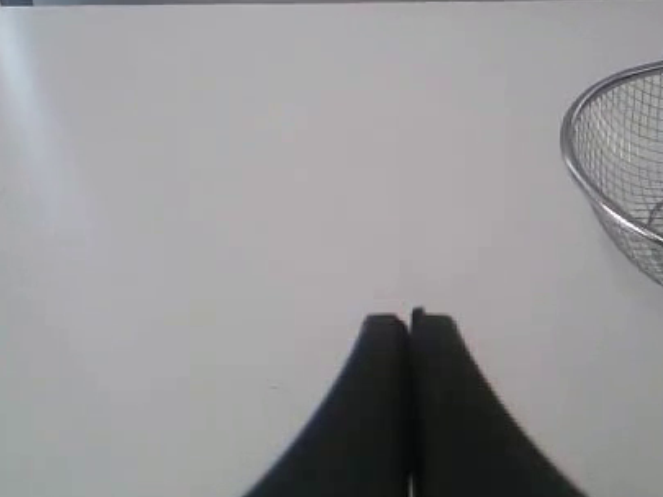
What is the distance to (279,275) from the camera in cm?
42.2

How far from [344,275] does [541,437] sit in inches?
5.26

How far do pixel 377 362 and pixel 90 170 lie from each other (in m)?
0.451

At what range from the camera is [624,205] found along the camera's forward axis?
449 mm

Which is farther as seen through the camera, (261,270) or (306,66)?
(306,66)

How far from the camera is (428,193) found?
475mm

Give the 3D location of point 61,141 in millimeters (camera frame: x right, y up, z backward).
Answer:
(-180, 73, -554)

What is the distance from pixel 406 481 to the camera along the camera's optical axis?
9.3cm

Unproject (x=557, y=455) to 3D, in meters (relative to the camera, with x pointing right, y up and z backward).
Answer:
(0.089, -0.080, -0.322)

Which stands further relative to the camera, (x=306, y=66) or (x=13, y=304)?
(x=306, y=66)

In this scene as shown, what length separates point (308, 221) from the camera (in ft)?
1.508

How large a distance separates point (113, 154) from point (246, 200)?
0.363ft

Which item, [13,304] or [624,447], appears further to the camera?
[13,304]

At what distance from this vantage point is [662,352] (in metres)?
0.362

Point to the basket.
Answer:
[585, 162]

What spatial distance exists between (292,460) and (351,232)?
14.48 inches

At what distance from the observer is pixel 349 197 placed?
479 mm

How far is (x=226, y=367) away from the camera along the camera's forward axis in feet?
1.223
